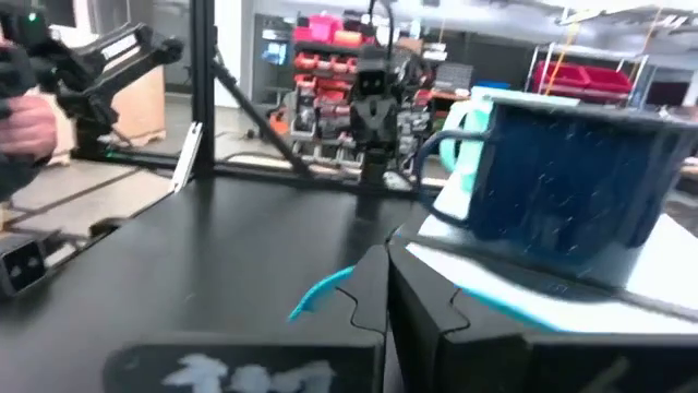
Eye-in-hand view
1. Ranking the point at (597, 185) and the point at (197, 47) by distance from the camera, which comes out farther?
point at (197, 47)
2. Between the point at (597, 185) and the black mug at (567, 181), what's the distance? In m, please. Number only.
0.011
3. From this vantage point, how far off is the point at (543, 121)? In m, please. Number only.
0.159
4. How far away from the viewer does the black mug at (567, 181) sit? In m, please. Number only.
0.157
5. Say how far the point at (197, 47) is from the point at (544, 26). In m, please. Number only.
4.128
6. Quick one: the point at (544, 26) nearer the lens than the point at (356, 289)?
no
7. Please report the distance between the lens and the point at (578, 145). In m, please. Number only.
0.151
